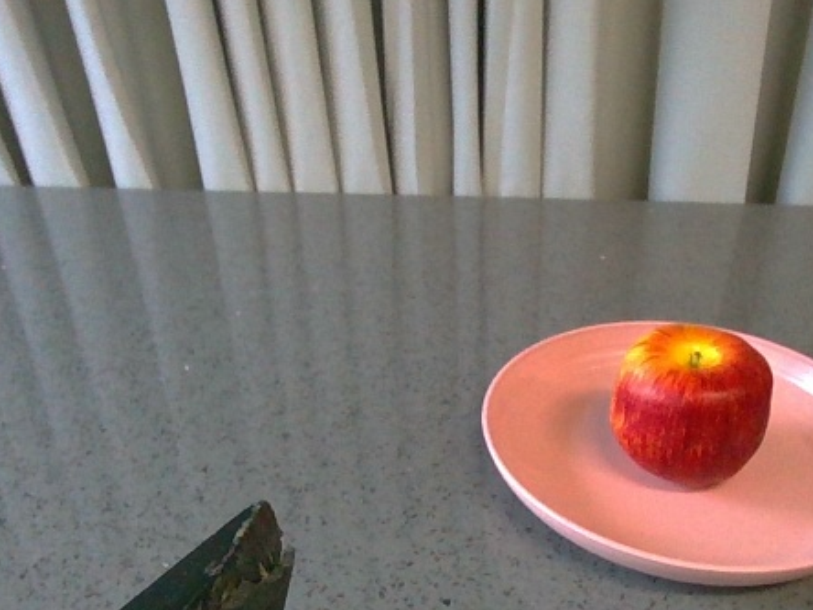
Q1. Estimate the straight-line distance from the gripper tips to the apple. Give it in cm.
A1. 21.4 cm

